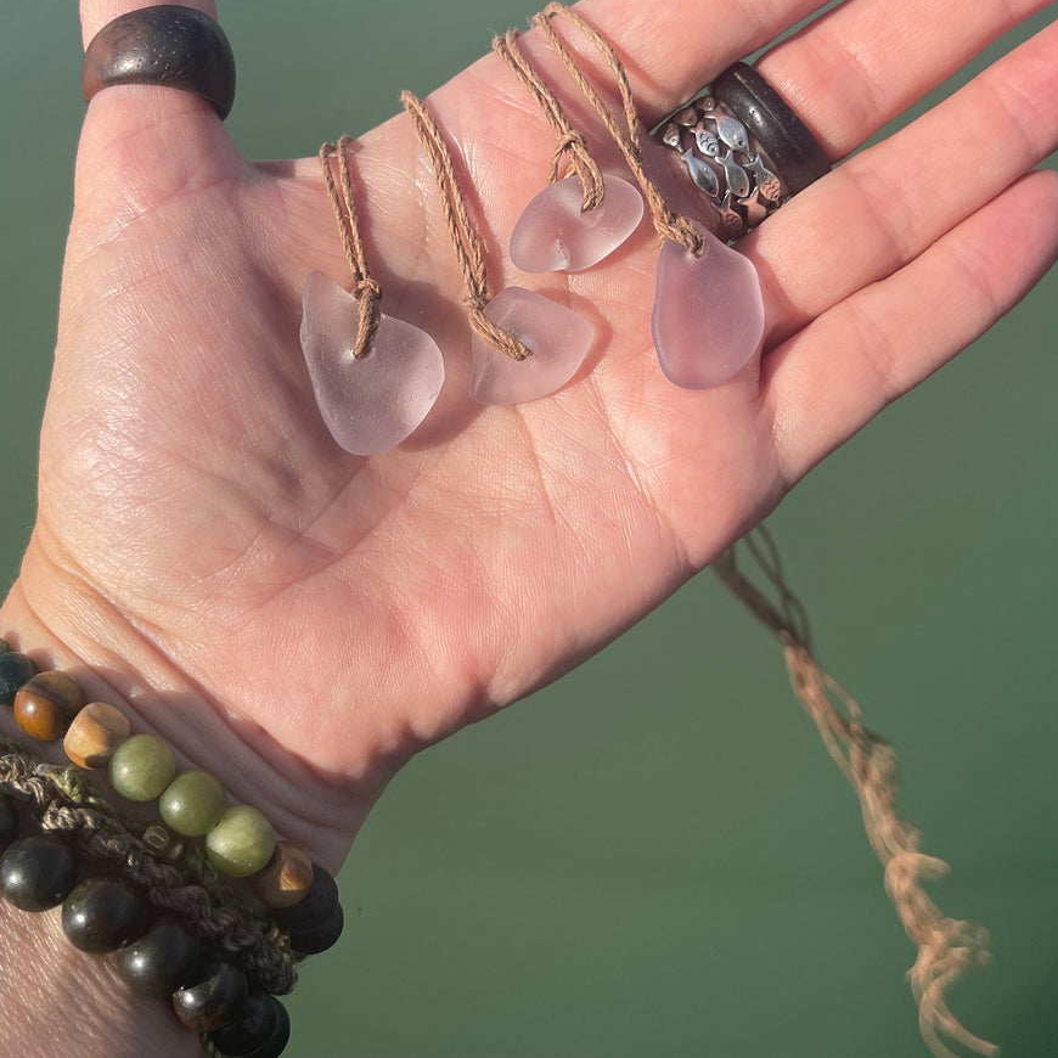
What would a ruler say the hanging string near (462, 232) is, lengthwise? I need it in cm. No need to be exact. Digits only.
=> 4
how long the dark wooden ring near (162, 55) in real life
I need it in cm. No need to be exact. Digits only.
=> 2
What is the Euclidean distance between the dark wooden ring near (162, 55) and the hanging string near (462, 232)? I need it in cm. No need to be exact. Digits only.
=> 5
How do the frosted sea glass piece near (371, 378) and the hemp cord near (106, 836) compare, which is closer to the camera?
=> hemp cord
